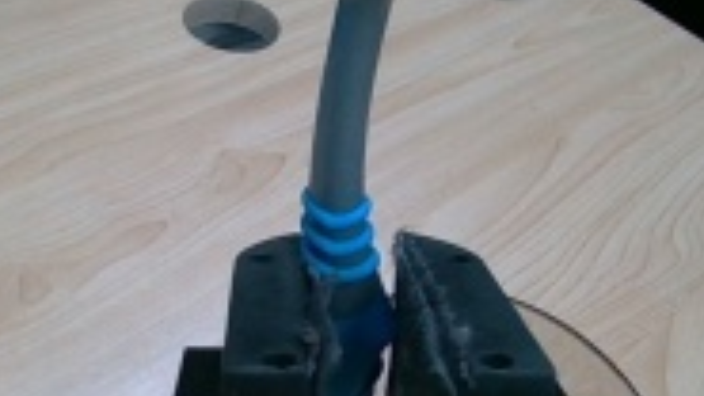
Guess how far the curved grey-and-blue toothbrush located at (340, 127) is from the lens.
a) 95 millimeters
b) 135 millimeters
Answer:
a
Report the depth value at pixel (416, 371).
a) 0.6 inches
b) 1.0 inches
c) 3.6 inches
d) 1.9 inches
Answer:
c
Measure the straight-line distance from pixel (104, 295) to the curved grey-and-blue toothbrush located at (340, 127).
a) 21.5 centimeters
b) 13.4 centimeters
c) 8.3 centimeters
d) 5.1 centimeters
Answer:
a
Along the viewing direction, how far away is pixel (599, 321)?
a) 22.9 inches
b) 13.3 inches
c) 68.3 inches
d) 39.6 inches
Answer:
b
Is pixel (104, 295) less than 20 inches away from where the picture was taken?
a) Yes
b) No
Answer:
a
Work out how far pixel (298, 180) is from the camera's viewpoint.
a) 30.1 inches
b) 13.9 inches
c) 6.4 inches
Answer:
b
